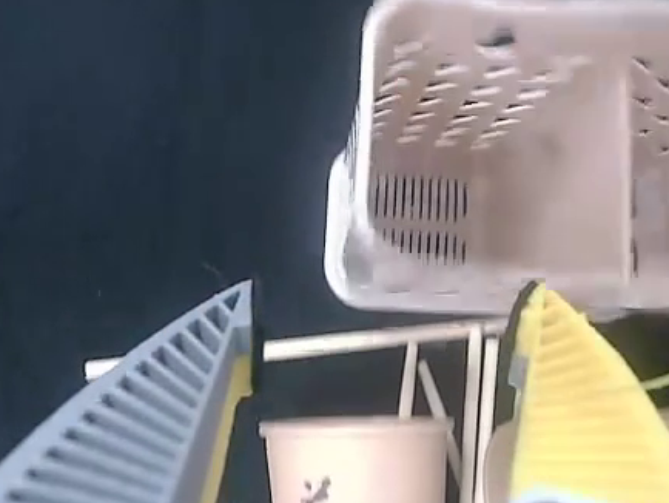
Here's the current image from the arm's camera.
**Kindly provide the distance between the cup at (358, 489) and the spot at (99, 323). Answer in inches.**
5.4

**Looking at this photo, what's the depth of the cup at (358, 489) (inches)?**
9.2

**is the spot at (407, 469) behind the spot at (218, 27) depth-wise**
no

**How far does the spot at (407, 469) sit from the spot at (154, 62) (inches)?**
8.3

